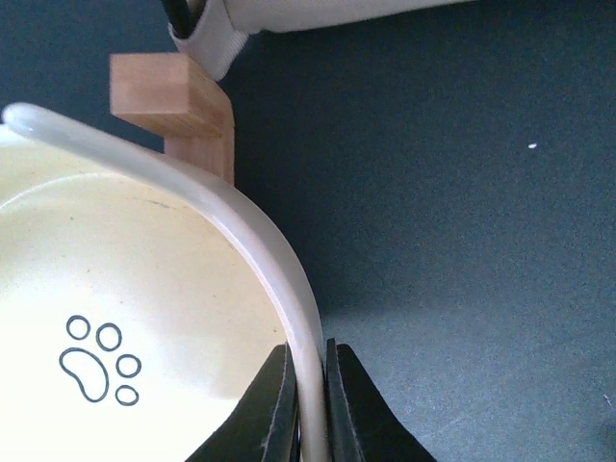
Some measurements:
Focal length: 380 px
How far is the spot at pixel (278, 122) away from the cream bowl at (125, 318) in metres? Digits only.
0.084
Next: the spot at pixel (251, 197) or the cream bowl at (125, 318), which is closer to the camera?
cream bowl at (125, 318)
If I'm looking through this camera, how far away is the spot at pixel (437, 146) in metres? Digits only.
0.135
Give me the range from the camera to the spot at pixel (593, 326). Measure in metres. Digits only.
0.133
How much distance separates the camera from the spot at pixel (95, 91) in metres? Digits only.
0.144
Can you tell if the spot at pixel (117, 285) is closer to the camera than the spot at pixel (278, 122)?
Yes
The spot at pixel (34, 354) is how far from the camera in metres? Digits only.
0.113
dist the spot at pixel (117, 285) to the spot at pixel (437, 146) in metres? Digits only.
0.115
